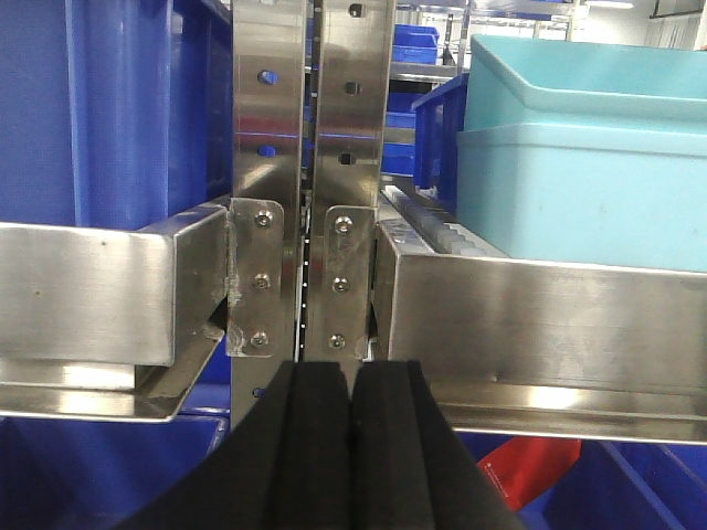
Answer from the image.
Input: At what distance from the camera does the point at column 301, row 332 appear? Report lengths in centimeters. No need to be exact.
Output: About 42 centimeters
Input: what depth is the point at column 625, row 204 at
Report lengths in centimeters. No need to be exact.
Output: About 40 centimeters
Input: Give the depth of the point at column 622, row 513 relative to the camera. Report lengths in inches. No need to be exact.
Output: About 31 inches
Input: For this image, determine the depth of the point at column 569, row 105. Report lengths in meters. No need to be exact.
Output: About 0.38 meters
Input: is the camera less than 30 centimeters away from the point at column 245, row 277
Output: Nope
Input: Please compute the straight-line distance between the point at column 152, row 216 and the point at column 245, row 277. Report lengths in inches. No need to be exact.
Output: About 3 inches
